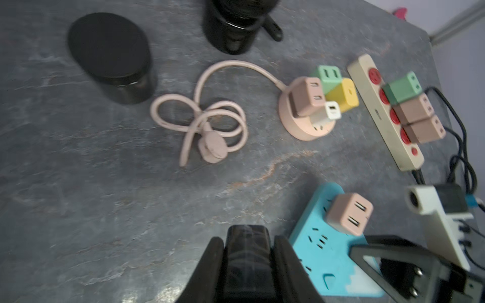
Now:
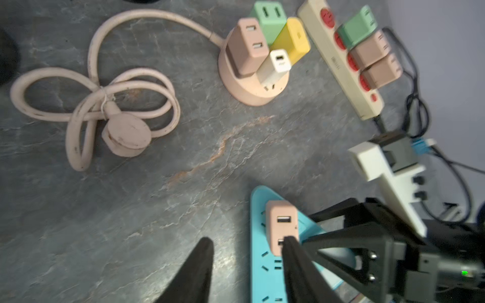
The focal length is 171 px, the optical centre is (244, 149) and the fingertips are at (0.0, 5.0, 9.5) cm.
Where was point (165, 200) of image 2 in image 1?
[225, 202]
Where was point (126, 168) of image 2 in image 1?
[203, 170]
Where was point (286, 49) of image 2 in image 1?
[338, 101]
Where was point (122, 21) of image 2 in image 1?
[220, 67]
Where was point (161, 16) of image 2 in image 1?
[245, 65]
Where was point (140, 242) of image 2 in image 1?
[203, 230]
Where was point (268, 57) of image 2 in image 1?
[323, 106]
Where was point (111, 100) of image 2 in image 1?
[207, 121]
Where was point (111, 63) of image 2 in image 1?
[206, 94]
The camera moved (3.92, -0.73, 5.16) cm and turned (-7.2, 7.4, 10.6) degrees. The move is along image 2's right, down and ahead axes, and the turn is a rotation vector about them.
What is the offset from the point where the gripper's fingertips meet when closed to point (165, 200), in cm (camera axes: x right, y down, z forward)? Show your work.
Same point in image 1: (225, 202)
Lens distortion: small
Corrected for the turn = (225, 202) rotated by (7.2, -7.4, -10.6) degrees = (211, 185)
Disparity in x = 211 − 165 = 46 px
Pixels from centre = 211 − 244 = -33 px
Depth = (focal length × move right − pixels from centre × move ahead) / disparity = (171 × 3.92 − (-33) × 5.16) / 46 = (670.32 − (-170.28)) / 46 = 840.6 / 46 = 18.3 cm
Right of the camera ≈ -8.4 cm
Down from the camera ≈ 5.1 cm
Offset = (right, down, depth) − fingertips = (-8.4, 5.1, 18.3) − (0.0, 5.0, 9.5) = (-8.4, 0.1, 8.8) cm
Would the fingertips close on that exact spot? no
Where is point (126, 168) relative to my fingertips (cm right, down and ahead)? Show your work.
Same point in image 1: (203, 170)
Lens distortion: small
Corrected for the turn = (203, 170) rotated by (7.2, -7.4, -10.6) degrees = (182, 158)
Disparity in x = 182 − 126 = 56 px
Pixels from centre = 182 − 244 = -62 px
Depth = (focal length × move right − pixels from centre × move ahead) / disparity = (171 × 3.92 − (-62) × 5.16) / 56 = (670.32 − (-319.92)) / 56 = 990.24 / 56 = 17.7 cm
Right of the camera = (x − centre x) × depth / focal length = (126 − 244) × 17.7 / 171 = -12.2 cm
Down from the camera = (y − centre y) × depth / focal length = (168 − 149) × 17.7 / 171 = 2.0 cm
Offset = (right, down, depth) − fingertips = (-12.2, 2.0, 17.7) − (0.0, 5.0, 9.5) = (-12.2, -3.0, 8.2) cm
Would the fingertips close on that exact spot? no
